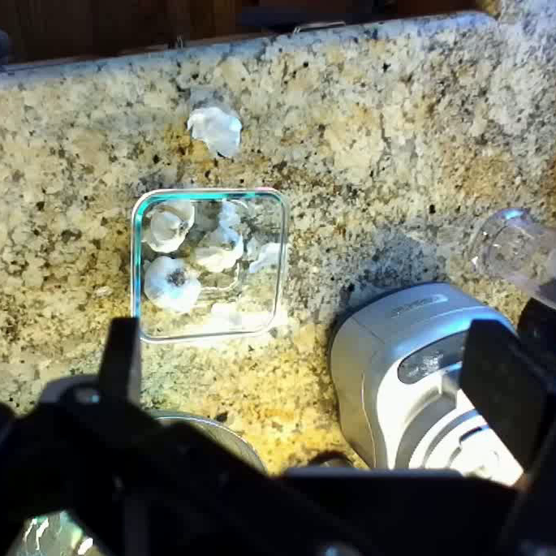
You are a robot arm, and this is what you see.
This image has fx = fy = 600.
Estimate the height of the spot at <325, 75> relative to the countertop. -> 0.0 cm
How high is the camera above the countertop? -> 61.3 cm
